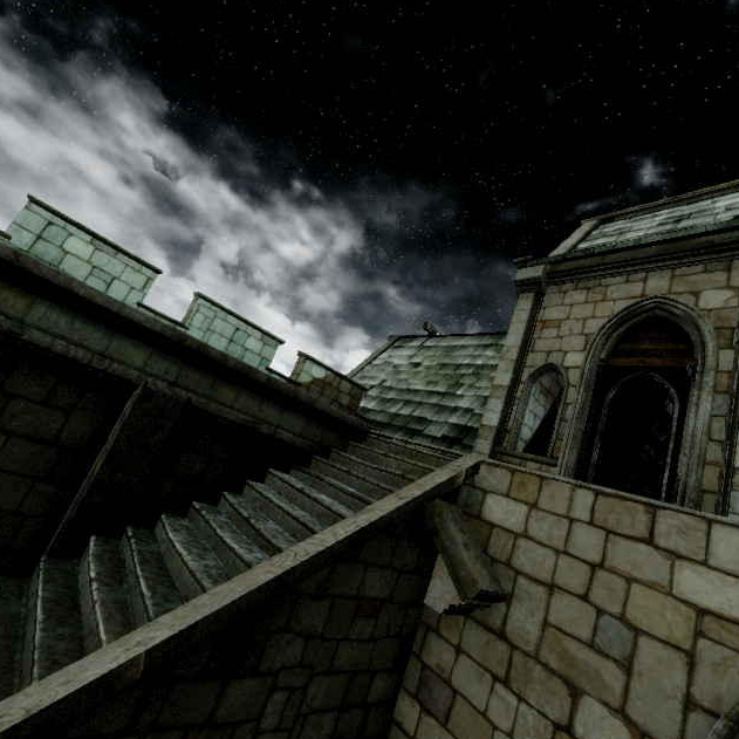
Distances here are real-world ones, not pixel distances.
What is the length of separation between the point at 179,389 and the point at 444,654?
180 inches

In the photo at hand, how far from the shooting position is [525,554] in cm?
417

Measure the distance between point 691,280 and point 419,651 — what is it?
7107 millimetres

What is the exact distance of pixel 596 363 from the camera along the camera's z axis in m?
6.83

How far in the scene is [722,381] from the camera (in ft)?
17.9

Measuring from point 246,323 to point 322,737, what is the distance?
7.85 m

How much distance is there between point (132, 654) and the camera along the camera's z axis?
257 cm

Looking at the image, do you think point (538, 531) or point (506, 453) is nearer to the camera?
point (538, 531)

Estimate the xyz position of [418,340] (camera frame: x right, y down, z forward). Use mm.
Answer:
(2152, -1266, 16388)

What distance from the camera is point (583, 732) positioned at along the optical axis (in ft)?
10.6

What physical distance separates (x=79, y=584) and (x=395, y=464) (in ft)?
13.0

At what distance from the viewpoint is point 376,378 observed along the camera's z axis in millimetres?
14665

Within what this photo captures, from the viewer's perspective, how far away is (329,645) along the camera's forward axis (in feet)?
12.5

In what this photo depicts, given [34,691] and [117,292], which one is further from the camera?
[117,292]

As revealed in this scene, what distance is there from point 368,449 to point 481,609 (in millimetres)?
2822

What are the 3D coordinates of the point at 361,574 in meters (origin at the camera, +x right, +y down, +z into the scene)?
(-0.09, 2.22, 4.05)

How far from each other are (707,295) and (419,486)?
5.73 m

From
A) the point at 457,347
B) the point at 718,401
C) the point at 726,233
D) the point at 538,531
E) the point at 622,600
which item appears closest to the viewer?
the point at 622,600

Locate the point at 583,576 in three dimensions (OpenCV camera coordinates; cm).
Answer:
(212, 205, 371)

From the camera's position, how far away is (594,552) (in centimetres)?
374

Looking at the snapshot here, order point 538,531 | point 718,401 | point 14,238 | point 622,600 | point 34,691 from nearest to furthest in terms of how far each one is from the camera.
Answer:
point 34,691 < point 622,600 < point 538,531 < point 718,401 < point 14,238

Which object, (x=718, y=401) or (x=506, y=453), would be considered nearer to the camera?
(x=718, y=401)

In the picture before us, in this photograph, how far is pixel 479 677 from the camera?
3.96 meters
